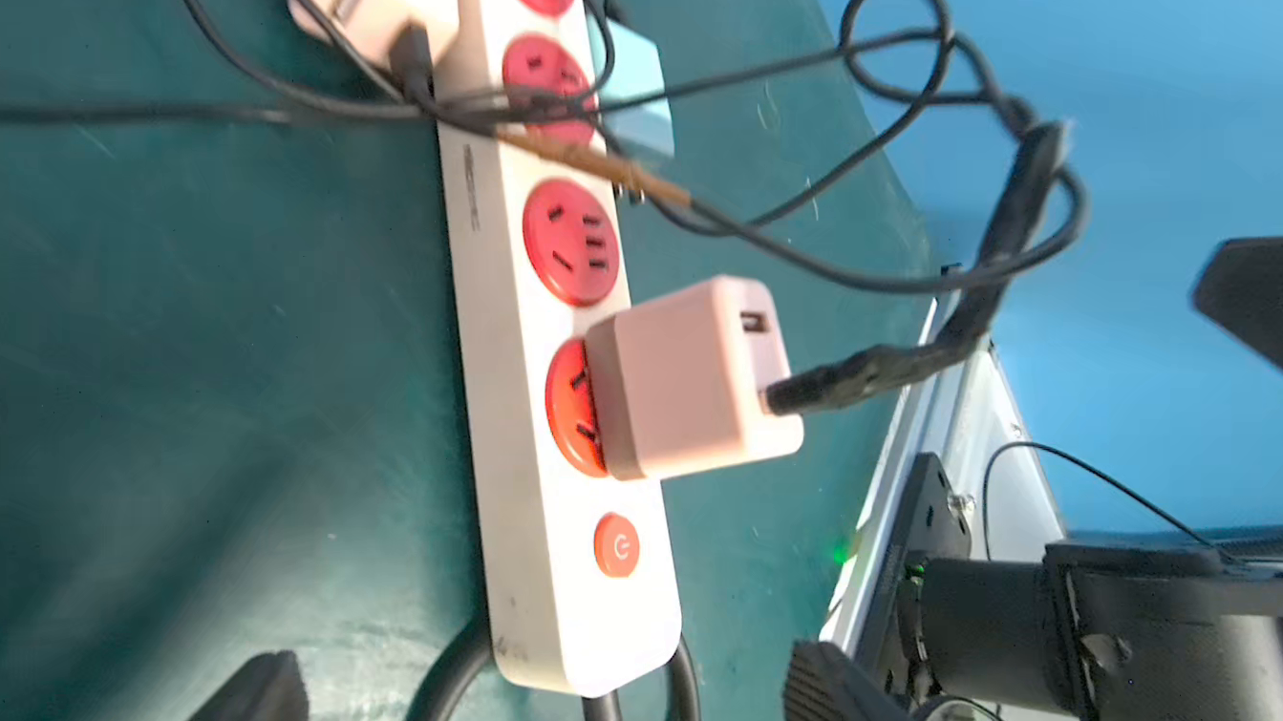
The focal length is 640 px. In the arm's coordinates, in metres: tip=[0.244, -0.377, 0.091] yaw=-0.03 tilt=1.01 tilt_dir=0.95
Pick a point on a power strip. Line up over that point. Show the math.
Power strip: pixel (574, 527)
Going straight down, the gripper lands at: (326, 592)
Gap right in the picture ≈ 0.051 m
Gap up in the picture ≈ 0.014 m
Picture right, in the arm's axes = (cos(yaw), sin(yaw)) = (cos(-0.03), sin(-0.03)) = (1.000, -0.030)
Picture up, in the arm's axes = (-sin(yaw), cos(yaw)) = (0.030, 1.000)
Move = gap right * picture right + gap up * picture up = 0.051 * (1.000, -0.030) + 0.014 * (0.030, 1.000) = (0.051, 0.012) m
Target = tip + move = (0.244, -0.377) + (0.051, 0.012) = (0.295, -0.365) m
Distance to move = sqrt(0.051^2 + 0.012^2) = 0.052 m
Lined up before the move (within 0.02 m)? 0.052 >= 0.02, so no
